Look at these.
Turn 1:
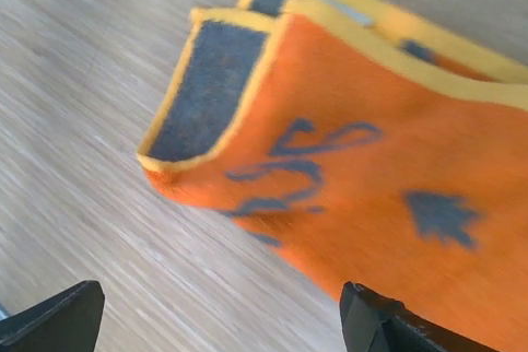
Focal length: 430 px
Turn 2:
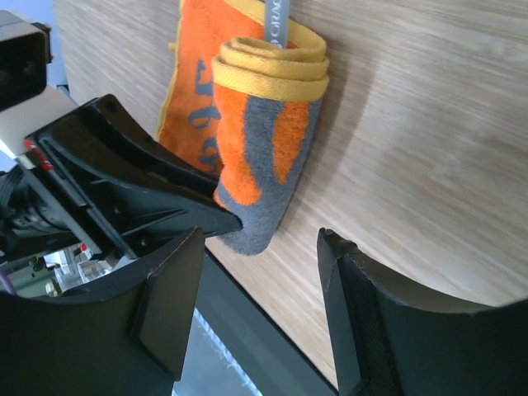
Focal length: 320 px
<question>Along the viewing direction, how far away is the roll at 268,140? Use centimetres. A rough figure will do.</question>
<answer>16</answer>
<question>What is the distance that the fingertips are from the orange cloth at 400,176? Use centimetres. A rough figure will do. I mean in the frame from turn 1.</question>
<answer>11</answer>
